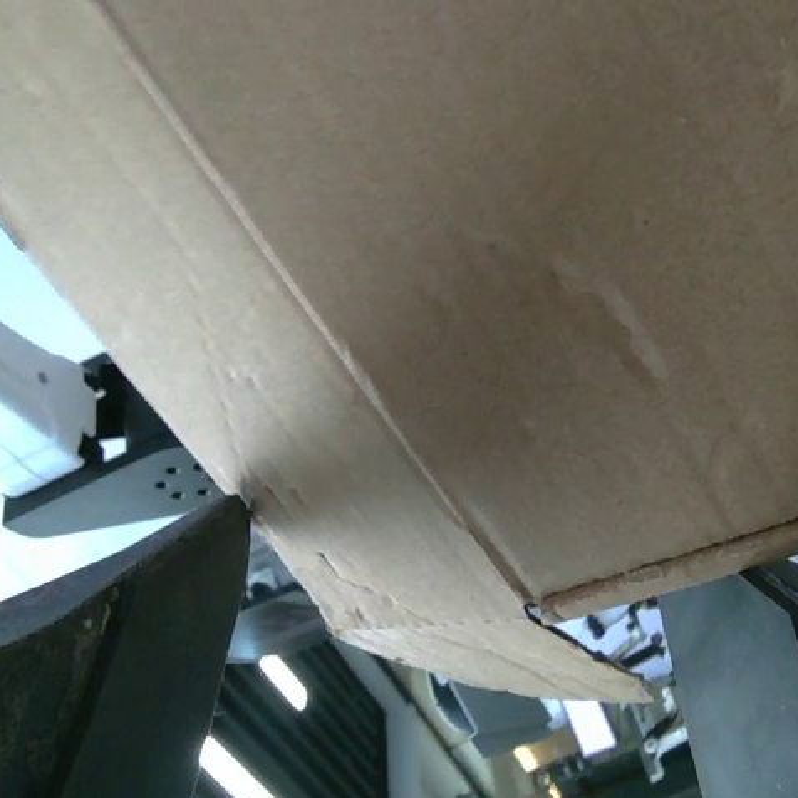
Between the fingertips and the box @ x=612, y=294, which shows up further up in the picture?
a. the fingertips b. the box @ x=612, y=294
b
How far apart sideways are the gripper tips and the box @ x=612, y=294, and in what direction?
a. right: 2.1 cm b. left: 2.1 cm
a
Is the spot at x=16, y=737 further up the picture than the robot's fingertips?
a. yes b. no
b
